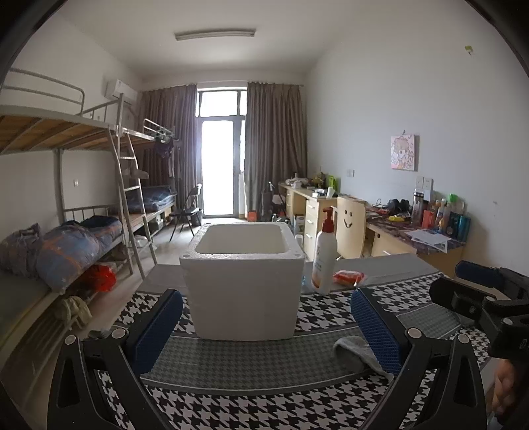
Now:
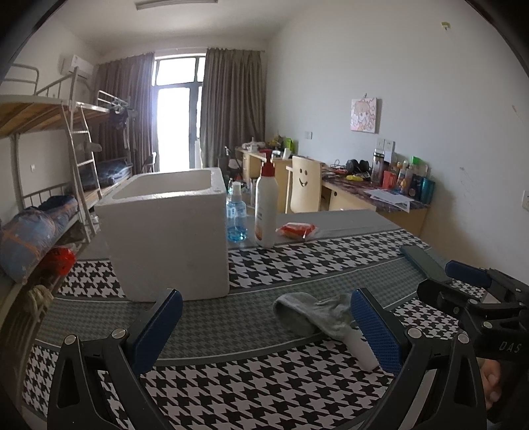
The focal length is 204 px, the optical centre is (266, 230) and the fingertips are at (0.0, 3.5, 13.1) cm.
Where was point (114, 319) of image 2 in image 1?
[184, 353]
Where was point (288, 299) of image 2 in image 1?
[345, 342]
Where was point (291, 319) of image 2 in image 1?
[347, 358]
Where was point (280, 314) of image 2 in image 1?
[338, 355]
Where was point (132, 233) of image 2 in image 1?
[216, 285]
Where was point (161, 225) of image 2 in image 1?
[246, 281]
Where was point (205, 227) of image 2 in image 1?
[284, 284]
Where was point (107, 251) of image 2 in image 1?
[187, 297]
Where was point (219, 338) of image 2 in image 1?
[286, 374]
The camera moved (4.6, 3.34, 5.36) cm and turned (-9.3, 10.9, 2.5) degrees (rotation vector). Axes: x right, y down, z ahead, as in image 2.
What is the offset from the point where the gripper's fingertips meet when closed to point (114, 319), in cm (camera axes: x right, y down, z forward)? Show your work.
In image 1: (184, 353)
Lens distortion: too large to triangulate
Depth ≈ 21.7 cm
Right of the camera ≈ -22.4 cm
Down from the camera ≈ 13.0 cm
Offset = (right, down, depth) - fingertips = (-22.4, 13.0, 21.7) - (0.0, 3.5, 13.1) = (-22.4, 9.5, 8.6) cm
Between the fingers? no
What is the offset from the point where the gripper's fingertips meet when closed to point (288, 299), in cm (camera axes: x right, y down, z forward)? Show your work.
In image 1: (345, 342)
Lens distortion: too large to triangulate
Depth ≈ 25.3 cm
Right of the camera ≈ 2.9 cm
Down from the camera ≈ 8.9 cm
Offset = (right, down, depth) - fingertips = (2.9, 8.9, 25.3) - (0.0, 3.5, 13.1) = (2.9, 5.4, 12.2) cm
Between the fingers? no
